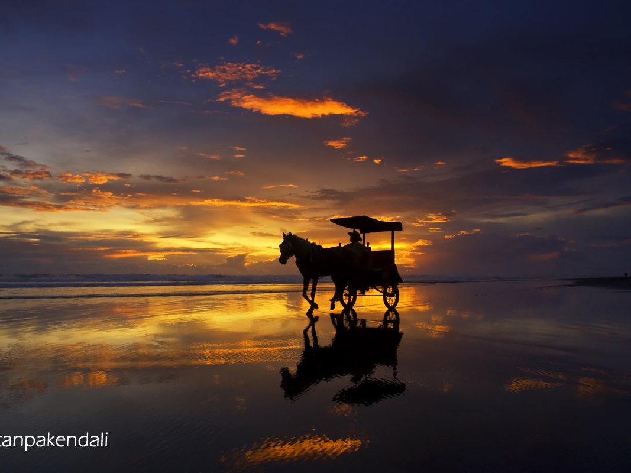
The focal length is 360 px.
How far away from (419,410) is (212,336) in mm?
6025

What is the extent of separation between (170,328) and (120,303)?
29.8ft

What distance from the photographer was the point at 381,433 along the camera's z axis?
368 cm

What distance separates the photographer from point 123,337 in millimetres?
8735

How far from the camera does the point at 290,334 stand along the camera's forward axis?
9.34m

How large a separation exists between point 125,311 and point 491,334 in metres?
12.7

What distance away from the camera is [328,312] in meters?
14.4

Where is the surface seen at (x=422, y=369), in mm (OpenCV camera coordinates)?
(1792, 2236, 6121)

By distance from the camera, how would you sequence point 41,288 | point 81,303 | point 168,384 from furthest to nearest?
point 41,288, point 81,303, point 168,384

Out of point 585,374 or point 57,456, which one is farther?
point 585,374

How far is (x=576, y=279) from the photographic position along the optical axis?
229ft

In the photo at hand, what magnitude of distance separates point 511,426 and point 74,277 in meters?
53.9

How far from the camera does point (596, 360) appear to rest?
268 inches

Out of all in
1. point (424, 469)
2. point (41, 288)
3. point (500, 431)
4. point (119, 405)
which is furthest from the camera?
point (41, 288)

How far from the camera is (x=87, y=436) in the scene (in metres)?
3.66

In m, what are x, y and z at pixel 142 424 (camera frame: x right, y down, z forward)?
(-1.87, 2.03, 3.88)

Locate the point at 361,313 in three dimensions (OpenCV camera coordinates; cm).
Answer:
(184, 311, 1457)

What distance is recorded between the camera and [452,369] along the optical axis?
607cm

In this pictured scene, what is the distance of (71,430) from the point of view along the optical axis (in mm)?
3757

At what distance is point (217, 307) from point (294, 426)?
13110 millimetres

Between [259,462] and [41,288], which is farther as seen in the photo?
[41,288]

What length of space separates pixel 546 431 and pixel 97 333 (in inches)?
385
